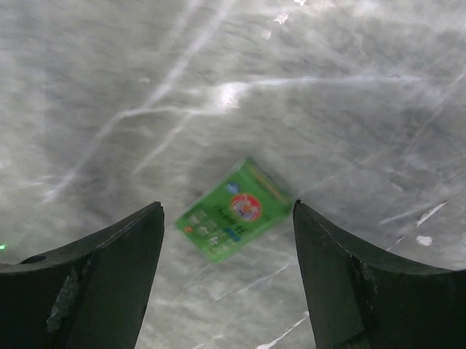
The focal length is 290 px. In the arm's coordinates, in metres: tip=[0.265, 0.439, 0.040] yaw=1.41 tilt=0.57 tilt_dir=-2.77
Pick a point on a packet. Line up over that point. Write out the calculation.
Packet: pixel (233, 209)
Going straight down, the gripper lands at: (228, 208)
Error right in the image: about 0.004 m
Error up in the image: about 0.001 m
Image right, in the arm's axes = (cos(yaw), sin(yaw)) = (cos(1.41), sin(1.41)) = (0.160, 0.987)
Image up, in the arm's axes = (-sin(yaw), cos(yaw)) = (-0.987, 0.160)
Move = error right * image right + error up * image up = 0.004 * (0.160, 0.987) + 0.001 * (-0.987, 0.160) = (0.000, 0.004) m
New position = tip + move = (0.265, 0.439) + (0.000, 0.004) = (0.265, 0.443) m
Length of the move = sqrt(0.000^2 + 0.004^2) = 0.004 m
Lined up before moving (within 0.02 m)? 0.004 < 0.02, so yes
